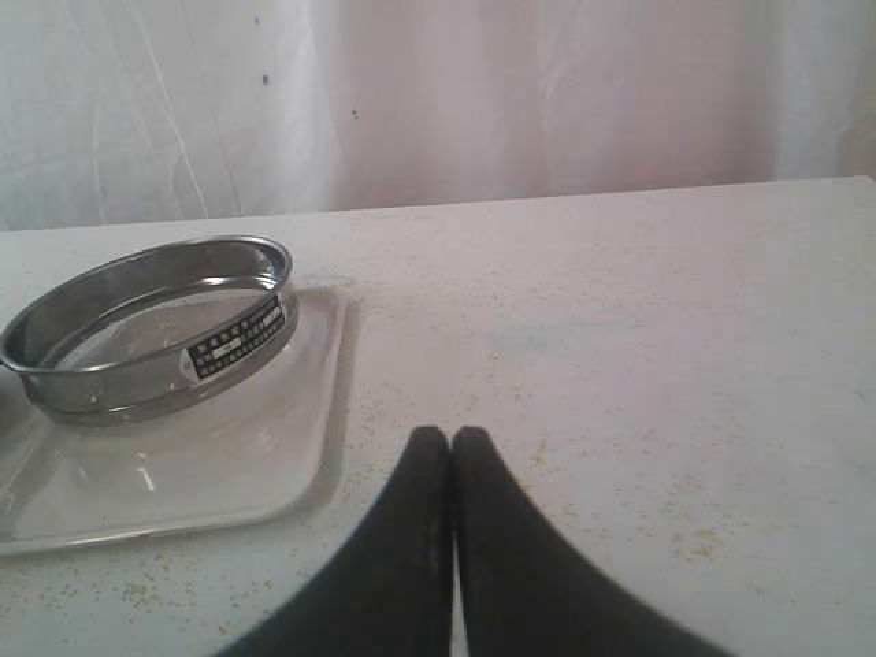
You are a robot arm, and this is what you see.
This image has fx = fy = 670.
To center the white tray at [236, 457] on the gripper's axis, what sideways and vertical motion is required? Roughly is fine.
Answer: left: 12 centimeters, then down: 16 centimeters
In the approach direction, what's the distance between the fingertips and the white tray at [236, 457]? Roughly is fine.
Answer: 26 centimeters
